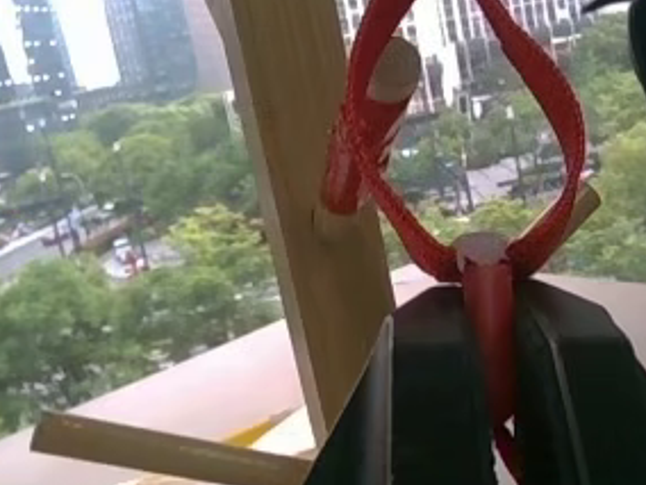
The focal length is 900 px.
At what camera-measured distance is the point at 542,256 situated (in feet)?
0.317

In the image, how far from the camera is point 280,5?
0.552 feet

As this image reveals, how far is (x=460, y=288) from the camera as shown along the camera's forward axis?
93mm

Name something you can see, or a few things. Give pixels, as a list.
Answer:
- thin red teardrop-shaped keychain strap (431, 96)

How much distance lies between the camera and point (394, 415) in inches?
2.71

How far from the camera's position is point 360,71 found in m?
0.106
